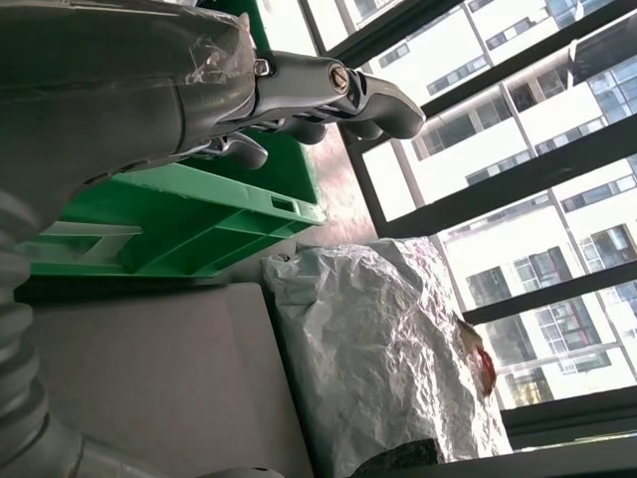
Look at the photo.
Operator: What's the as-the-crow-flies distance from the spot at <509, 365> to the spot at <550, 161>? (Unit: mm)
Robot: Approx. 1233 mm.
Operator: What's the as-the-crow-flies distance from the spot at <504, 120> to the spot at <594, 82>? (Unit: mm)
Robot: Approx. 488 mm.
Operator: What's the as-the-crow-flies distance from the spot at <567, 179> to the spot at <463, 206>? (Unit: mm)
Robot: Approx. 592 mm.
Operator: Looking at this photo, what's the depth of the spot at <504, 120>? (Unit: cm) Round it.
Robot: Approx. 259 cm.
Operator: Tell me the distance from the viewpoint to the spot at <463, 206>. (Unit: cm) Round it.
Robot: Approx. 271 cm.
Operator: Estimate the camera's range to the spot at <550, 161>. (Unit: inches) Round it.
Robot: Approx. 96 in.
